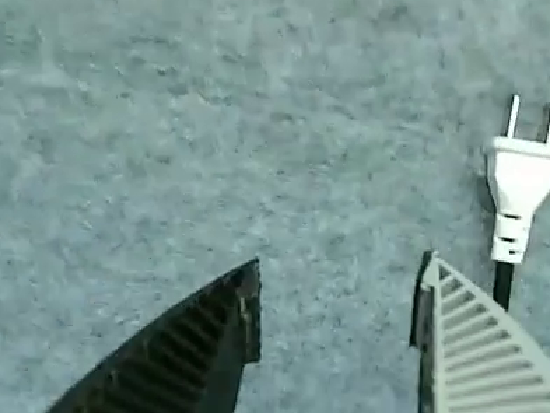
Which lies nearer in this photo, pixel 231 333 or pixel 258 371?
pixel 231 333

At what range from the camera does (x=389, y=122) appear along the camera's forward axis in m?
0.200

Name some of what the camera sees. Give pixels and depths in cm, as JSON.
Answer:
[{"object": "two-prong plug", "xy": [524, 177], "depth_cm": 19.3}]

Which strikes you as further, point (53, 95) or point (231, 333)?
point (53, 95)

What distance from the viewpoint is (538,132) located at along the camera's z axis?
0.199 metres

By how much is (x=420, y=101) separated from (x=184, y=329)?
0.122 m

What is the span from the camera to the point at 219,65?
20.0cm

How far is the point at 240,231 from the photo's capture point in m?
0.207

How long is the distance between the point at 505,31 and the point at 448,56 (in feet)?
0.064

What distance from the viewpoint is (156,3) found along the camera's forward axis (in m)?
0.198

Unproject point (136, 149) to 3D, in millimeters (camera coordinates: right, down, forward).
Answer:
(-44, -18, 204)

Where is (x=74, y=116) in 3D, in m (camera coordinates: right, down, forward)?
(-0.064, -0.029, 0.203)

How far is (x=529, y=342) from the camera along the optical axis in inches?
3.91

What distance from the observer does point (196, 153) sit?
8.01 inches

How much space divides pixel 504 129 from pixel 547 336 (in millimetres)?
71

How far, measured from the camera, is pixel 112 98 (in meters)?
0.202

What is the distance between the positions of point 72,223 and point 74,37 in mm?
59
